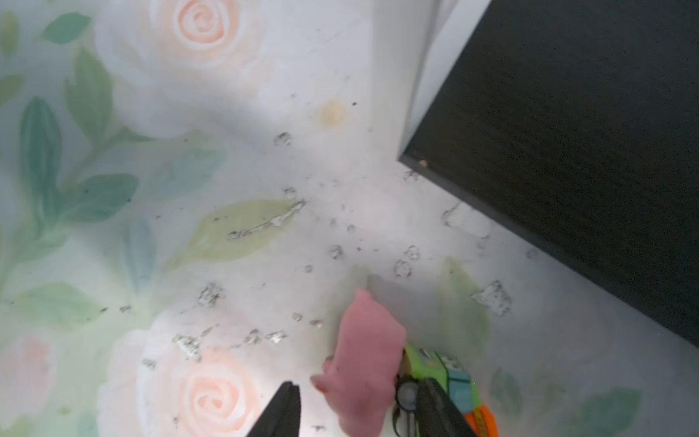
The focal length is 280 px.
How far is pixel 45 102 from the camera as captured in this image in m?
0.149

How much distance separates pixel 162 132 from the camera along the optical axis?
142 mm

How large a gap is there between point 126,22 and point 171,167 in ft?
0.257

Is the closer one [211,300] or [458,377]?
[458,377]

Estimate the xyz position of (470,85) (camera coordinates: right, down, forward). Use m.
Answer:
(0.053, -0.054, 0.124)

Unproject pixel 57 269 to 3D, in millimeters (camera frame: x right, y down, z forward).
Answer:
(-147, 24, 138)

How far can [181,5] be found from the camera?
149 mm

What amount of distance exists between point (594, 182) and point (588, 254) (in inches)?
1.10

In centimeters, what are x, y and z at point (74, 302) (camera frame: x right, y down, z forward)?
(-13.7, 3.9, 13.6)

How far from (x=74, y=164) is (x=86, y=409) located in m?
0.114

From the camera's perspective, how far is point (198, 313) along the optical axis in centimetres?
13.1

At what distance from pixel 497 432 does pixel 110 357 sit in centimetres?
17.9

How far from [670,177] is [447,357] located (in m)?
0.115

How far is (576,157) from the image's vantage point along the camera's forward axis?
0.118 meters

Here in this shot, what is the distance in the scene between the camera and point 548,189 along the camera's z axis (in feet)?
0.384

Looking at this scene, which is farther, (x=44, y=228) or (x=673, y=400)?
(x=44, y=228)

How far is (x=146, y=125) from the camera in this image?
0.471 ft

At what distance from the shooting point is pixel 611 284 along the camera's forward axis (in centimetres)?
11.3

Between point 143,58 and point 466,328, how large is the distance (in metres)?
0.202

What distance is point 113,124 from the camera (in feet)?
0.475
